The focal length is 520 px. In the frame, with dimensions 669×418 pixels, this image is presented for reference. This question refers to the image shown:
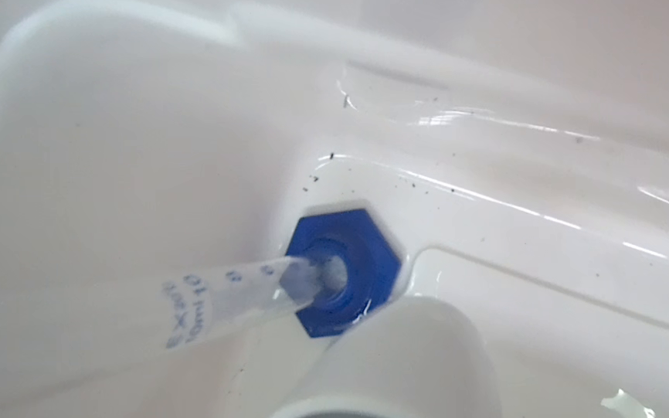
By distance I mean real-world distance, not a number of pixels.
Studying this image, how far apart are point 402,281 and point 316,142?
5.6cm

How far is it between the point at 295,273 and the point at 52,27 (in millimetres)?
82

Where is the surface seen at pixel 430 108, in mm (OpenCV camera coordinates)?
(34, -33, 178)

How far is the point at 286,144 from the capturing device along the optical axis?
0.197 metres

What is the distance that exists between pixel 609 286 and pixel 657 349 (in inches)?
0.98

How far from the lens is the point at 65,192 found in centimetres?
12.1

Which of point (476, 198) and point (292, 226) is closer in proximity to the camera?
point (476, 198)

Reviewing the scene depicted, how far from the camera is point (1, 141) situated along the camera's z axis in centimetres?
10.8

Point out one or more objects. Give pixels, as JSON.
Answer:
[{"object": "blue-based clear cylinder", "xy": [340, 278]}, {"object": "tiny white cup", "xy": [390, 407]}]

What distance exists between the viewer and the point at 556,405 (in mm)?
164

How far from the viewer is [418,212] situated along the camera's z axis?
178 mm

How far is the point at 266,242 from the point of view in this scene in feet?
0.632

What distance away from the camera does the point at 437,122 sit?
0.177 m

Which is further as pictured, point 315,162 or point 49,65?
point 315,162

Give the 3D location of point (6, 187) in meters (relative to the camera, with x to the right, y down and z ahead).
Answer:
(-0.055, -0.004, 0.112)

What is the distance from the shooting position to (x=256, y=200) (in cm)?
17.9

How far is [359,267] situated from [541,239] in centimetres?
6.3

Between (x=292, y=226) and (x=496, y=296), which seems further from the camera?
(x=292, y=226)
